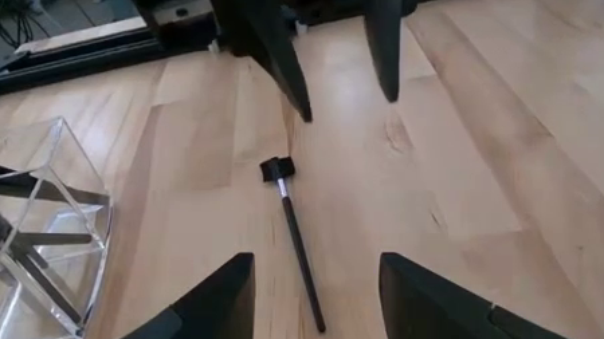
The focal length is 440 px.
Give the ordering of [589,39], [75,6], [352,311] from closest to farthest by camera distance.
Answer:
[352,311] → [589,39] → [75,6]

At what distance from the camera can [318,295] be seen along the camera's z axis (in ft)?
0.788

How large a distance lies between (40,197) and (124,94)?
25.0cm

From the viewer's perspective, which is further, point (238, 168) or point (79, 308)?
point (238, 168)

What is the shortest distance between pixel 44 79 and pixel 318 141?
401 mm

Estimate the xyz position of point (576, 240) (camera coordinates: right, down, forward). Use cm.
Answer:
(15.0, 3.9, 24.1)

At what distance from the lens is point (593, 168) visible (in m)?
0.281

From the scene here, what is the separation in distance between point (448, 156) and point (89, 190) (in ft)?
0.874

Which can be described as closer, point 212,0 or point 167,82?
point 212,0

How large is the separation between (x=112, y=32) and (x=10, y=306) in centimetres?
45.3

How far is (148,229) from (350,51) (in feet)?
0.914

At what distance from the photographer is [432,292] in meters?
0.081

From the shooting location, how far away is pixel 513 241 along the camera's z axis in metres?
0.247

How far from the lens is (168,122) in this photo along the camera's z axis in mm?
415

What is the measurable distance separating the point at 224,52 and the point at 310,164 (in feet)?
0.809

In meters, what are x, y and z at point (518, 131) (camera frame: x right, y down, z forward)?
(0.154, -0.026, 0.319)

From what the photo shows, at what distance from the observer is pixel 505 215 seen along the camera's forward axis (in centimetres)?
26.3

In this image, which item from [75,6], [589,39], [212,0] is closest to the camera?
[212,0]

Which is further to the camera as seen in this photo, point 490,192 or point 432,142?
point 432,142

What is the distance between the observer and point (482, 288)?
8.95 inches

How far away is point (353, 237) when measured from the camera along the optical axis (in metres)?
0.268

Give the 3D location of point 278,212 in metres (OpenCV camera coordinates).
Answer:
(-0.017, 0.030, 0.296)

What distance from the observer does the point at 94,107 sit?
0.469 meters
